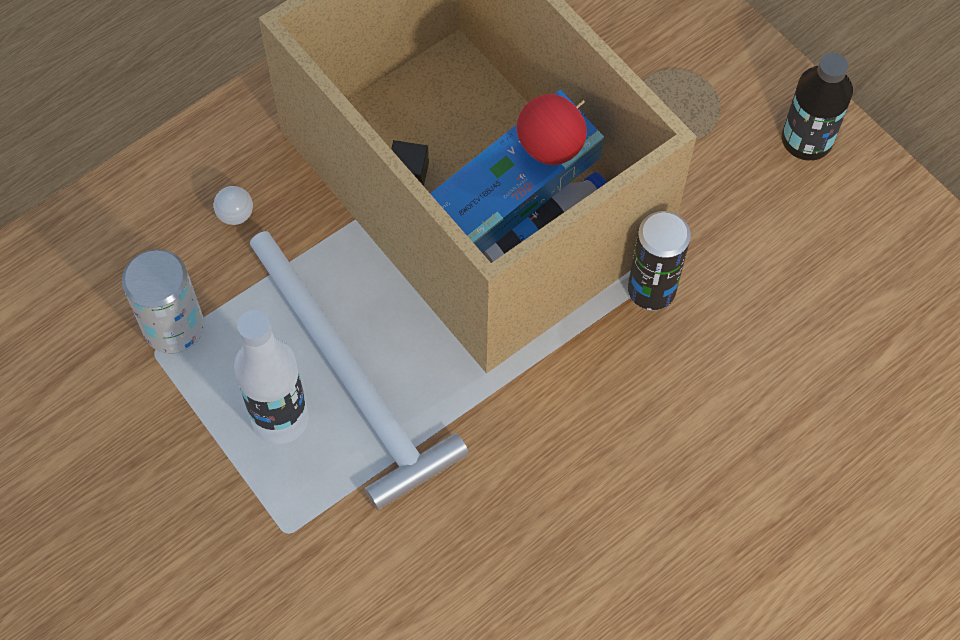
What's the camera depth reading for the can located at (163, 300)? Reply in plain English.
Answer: Depth: 5.3 feet.
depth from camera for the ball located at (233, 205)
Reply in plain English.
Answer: About 5.8 feet from the camera.
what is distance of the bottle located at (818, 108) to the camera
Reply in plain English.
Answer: 5.7 feet from the camera.
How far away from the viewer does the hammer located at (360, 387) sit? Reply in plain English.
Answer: Somewhere near 5.6 feet.
